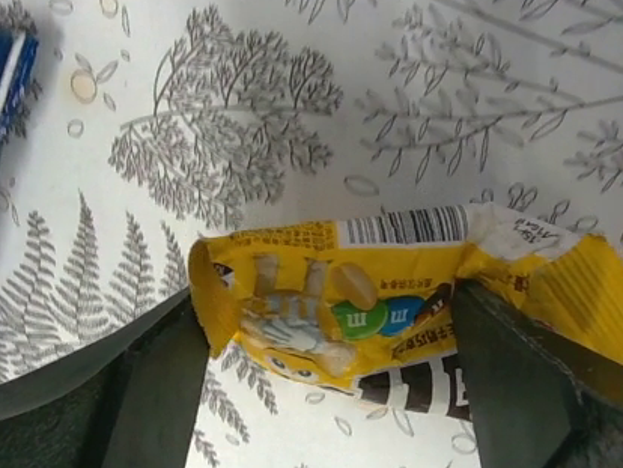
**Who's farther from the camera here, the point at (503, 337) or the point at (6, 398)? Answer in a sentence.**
Between the point at (503, 337) and the point at (6, 398), the greater distance from the camera belongs to the point at (503, 337).

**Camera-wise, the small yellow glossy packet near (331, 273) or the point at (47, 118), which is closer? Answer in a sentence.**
Checking the small yellow glossy packet near (331, 273) against the point at (47, 118), the one with less depth is the small yellow glossy packet near (331, 273).

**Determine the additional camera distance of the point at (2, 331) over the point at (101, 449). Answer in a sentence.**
How much farther the point at (2, 331) is than the point at (101, 449) from the camera: 143 mm.

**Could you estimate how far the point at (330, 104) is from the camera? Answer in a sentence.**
The distance between the lens and the point at (330, 104) is 148 mm.

